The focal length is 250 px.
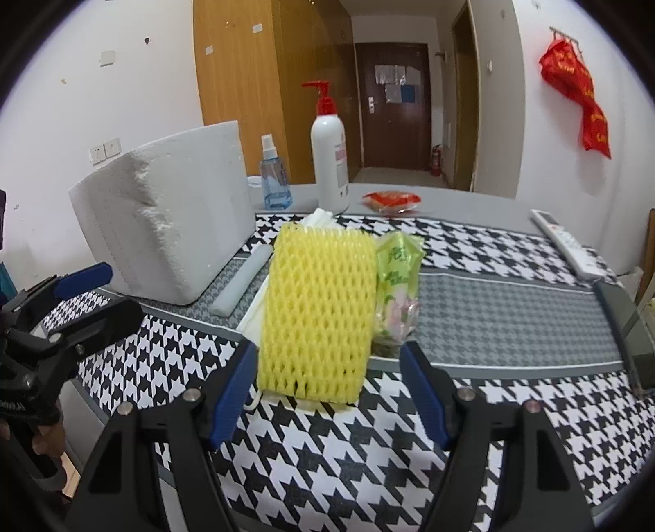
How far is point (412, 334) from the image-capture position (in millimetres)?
178

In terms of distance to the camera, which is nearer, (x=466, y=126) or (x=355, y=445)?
(x=355, y=445)

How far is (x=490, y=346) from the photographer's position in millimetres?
157

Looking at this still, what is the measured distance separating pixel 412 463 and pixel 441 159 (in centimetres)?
373.7

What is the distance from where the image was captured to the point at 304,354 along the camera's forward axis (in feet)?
0.453

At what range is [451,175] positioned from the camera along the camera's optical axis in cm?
247.6

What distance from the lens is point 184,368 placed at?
6.61 inches

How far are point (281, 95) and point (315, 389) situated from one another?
4.836 feet

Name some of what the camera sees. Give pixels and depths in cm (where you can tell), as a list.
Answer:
- white remote (567, 246)
- houndstooth cloth (336, 463): 11.1 cm
- white pump bottle (330, 160): 30.9 cm
- green tissue packet (399, 287): 15.7 cm
- small blue spray bottle (275, 180): 38.2 cm
- red packet (391, 201): 33.6 cm

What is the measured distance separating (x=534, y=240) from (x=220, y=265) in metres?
0.426

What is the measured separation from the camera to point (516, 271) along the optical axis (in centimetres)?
22.2

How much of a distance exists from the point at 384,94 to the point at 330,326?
3845 millimetres

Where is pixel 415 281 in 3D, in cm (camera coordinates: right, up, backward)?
(5.9, -0.2, -16.2)

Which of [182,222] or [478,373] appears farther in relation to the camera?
[182,222]

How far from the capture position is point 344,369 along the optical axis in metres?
0.136

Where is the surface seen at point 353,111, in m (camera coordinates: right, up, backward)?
(0.335, 2.181, -2.743)

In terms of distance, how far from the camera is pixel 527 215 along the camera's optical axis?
0.338 metres

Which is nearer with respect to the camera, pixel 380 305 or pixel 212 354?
pixel 380 305
